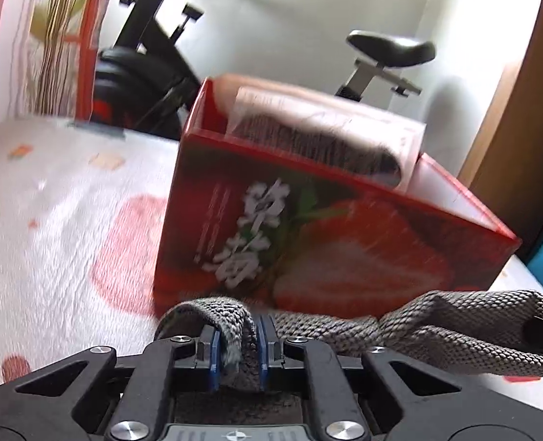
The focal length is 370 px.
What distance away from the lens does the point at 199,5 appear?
3.327 ft

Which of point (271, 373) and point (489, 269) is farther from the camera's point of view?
point (489, 269)

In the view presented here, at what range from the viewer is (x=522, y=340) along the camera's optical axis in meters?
0.18

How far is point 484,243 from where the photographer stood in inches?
10.69

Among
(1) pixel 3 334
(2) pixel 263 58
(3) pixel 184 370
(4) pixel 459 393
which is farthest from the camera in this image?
(2) pixel 263 58

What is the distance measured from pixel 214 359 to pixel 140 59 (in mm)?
904

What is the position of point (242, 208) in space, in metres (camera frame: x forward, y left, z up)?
(0.235, 0.018, 0.008)

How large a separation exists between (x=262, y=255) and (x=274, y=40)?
1.04 metres

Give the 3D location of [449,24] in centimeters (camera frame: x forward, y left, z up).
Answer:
(89.6, -54.9, 59.1)

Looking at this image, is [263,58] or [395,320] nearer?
[395,320]

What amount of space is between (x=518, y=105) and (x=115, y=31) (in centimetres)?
104.4

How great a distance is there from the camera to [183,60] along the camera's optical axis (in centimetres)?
84.7

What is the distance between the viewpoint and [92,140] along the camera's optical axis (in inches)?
18.14

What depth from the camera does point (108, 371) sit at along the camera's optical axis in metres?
0.08

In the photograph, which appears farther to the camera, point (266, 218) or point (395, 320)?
point (266, 218)

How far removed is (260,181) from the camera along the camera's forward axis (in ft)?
0.74

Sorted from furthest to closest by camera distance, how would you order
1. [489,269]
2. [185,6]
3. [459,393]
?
1. [185,6]
2. [489,269]
3. [459,393]

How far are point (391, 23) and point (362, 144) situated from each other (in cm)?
94.2

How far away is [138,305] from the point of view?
0.25 m

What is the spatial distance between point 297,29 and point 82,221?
1033 millimetres

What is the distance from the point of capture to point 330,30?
1.09 metres

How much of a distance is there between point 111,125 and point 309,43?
2.232 ft

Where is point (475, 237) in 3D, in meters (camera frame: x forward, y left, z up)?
(0.267, -0.168, -0.012)
